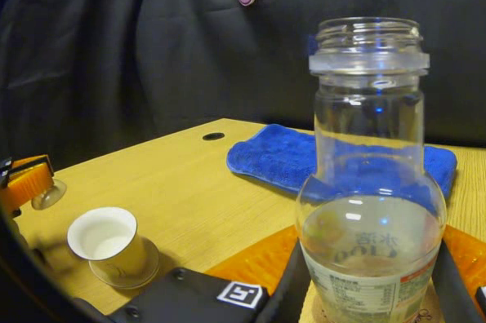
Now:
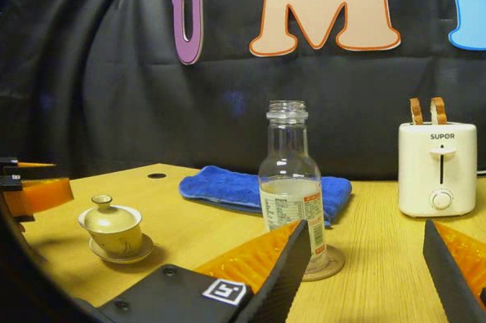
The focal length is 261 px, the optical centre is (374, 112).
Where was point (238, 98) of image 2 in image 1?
[310, 37]
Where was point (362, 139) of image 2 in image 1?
[474, 94]
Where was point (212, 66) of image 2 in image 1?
[275, 3]
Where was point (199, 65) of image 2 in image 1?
[260, 4]
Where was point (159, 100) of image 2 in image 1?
[218, 51]
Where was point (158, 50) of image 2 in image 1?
out of view
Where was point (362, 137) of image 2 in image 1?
[475, 92]
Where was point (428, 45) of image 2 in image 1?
out of view
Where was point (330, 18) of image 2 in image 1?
out of view
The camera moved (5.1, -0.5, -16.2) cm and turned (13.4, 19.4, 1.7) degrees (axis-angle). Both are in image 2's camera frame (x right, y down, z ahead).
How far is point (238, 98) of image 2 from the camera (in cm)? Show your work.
In image 1: (310, 37)
Lens distortion: too large to triangulate
Depth ~ 64.5 cm
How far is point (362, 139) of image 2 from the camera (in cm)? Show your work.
In image 1: (474, 94)
Lens distortion: too large to triangulate
Depth ~ 63.3 cm
